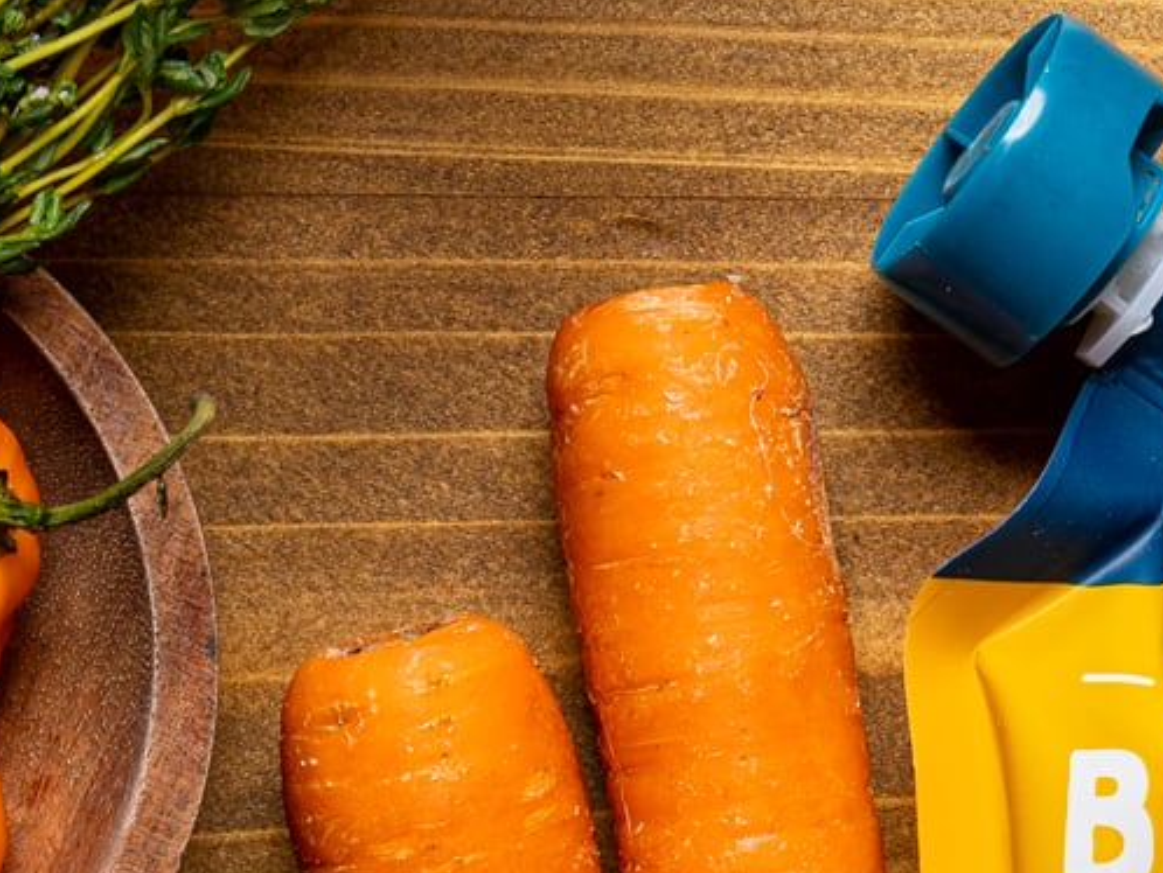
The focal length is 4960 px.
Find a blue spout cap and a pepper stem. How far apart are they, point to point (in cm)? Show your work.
Blue spout cap: pixel (1035, 190), depth ≈ 51.5 cm
Pepper stem: pixel (22, 514), depth ≈ 50.0 cm
Gap across the image ≈ 10.8 cm
Depth gap = 51.5 - 50.0 = 1.5 cm
Distance = sqrt(gap across the image^2 + depth gap^2) = sqrt(10.8^2 + 1.5^2) = 10.9 cm
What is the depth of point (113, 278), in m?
0.538
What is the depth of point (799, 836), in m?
0.530
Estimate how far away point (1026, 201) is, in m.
0.515
